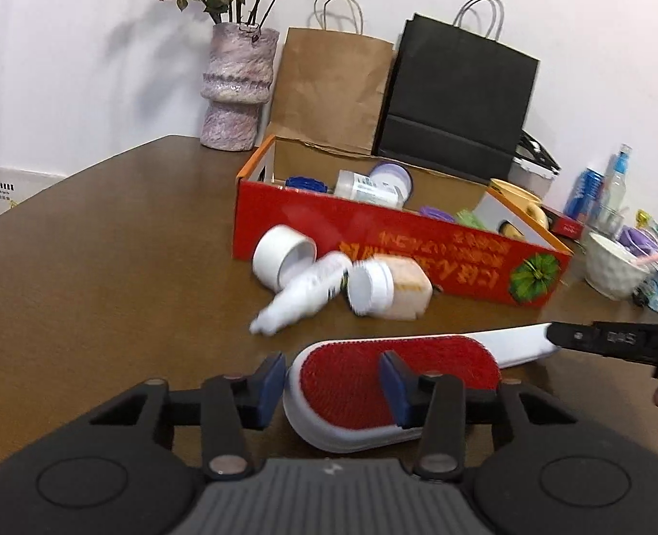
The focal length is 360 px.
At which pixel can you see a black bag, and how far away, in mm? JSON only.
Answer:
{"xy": [457, 99], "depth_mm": 550}

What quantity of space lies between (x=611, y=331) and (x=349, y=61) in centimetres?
59.8

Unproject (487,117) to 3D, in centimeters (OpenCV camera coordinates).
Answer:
(28.1, -26.8, 55.5)

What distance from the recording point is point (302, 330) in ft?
0.78

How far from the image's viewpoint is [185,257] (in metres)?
0.28

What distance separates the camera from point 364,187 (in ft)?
1.38

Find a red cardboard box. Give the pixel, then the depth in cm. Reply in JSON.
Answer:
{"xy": [384, 249], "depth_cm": 29.3}

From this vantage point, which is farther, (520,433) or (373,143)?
(373,143)

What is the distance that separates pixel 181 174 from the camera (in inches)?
18.25

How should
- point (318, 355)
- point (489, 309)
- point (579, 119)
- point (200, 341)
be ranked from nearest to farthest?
point (318, 355)
point (200, 341)
point (489, 309)
point (579, 119)

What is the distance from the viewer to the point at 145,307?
8.69 inches

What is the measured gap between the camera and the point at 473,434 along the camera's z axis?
181 millimetres

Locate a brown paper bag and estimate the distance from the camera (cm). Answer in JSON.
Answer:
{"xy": [331, 90], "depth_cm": 59.7}

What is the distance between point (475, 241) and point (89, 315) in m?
0.30

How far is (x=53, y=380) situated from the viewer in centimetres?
14.8

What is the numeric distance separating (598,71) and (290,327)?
87.1cm

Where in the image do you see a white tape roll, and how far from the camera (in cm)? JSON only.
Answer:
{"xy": [281, 255], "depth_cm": 24.6}

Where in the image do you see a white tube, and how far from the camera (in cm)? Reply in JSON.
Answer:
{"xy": [302, 294], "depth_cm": 23.2}

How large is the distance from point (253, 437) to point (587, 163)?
2.936 ft

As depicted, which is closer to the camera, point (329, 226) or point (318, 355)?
point (318, 355)

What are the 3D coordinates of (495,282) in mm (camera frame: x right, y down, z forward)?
(158, 14, 316)

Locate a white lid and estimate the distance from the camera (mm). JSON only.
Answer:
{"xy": [368, 288], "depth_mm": 245}

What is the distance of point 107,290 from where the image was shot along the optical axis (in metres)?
0.23
